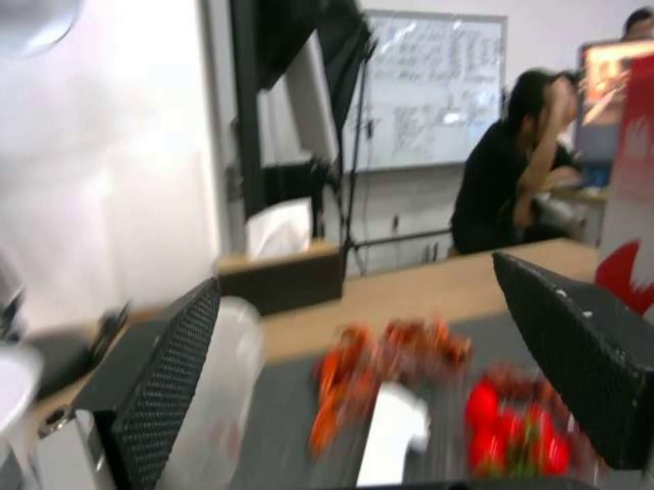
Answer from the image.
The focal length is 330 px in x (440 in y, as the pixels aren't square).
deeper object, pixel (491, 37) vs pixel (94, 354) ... pixel (491, 37)
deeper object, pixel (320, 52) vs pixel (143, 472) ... pixel (320, 52)
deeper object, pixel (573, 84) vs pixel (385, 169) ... pixel (385, 169)
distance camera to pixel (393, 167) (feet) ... 8.9
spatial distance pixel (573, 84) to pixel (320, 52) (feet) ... 4.1
